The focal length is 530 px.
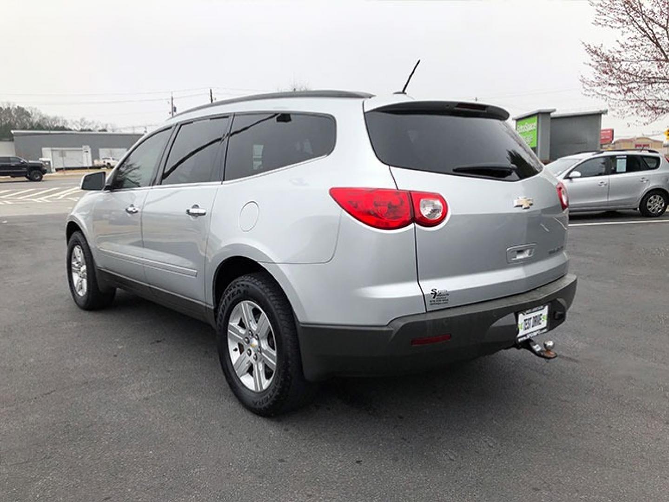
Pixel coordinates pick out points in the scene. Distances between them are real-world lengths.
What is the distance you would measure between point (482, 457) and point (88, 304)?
4.10 meters

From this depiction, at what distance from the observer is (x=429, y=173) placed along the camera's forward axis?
2.62m

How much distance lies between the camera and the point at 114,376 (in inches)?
145

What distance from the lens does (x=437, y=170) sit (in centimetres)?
266

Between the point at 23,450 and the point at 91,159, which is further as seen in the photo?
the point at 91,159

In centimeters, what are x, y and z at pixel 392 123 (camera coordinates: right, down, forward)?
(30, -67, 278)

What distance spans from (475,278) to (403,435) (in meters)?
0.94

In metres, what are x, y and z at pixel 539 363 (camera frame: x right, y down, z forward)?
(1.49, 0.82, 3.86)

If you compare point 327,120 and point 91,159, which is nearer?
point 327,120

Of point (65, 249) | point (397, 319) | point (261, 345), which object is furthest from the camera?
point (65, 249)

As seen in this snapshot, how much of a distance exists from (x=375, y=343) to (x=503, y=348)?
0.75 m

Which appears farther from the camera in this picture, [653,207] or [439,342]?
[653,207]

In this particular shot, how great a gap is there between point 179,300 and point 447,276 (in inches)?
82.0

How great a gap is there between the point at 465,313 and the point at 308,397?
3.30 feet

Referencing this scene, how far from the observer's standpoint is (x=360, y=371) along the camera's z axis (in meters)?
2.63

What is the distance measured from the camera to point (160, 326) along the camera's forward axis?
4.83 metres

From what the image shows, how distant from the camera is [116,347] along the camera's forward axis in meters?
4.28

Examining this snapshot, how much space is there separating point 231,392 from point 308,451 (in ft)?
2.83

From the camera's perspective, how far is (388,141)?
2707 mm

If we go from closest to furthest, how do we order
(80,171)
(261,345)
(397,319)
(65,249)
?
(397,319), (261,345), (65,249), (80,171)

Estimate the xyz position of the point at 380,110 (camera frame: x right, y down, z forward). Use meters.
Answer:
(0.25, -0.75, 2.82)

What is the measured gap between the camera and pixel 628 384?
350 cm

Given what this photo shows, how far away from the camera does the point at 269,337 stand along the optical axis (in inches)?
118
